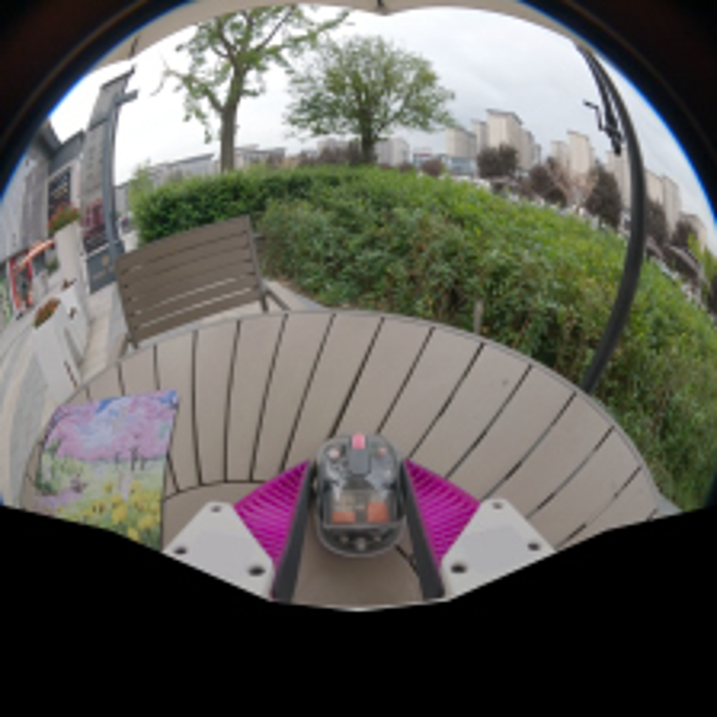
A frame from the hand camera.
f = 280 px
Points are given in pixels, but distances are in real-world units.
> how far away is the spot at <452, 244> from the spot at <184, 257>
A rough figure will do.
1492 mm
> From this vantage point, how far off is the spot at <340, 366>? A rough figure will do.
317 mm
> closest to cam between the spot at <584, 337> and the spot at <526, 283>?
the spot at <584, 337>
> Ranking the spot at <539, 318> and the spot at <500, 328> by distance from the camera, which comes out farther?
the spot at <500, 328>
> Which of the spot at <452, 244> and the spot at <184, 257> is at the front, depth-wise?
the spot at <184, 257>
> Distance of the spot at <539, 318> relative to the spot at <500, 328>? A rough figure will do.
255 mm
